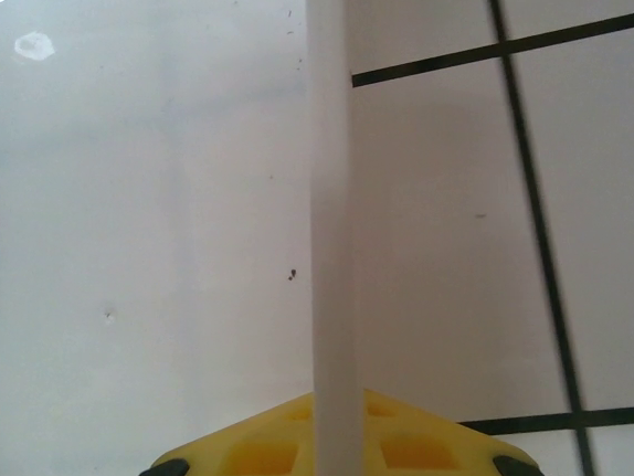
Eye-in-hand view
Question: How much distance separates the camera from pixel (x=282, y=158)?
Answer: 130 mm

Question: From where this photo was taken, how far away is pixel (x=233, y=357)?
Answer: 122 mm

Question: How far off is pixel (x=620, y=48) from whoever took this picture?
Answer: 114 mm

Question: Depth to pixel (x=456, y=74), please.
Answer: 122 mm

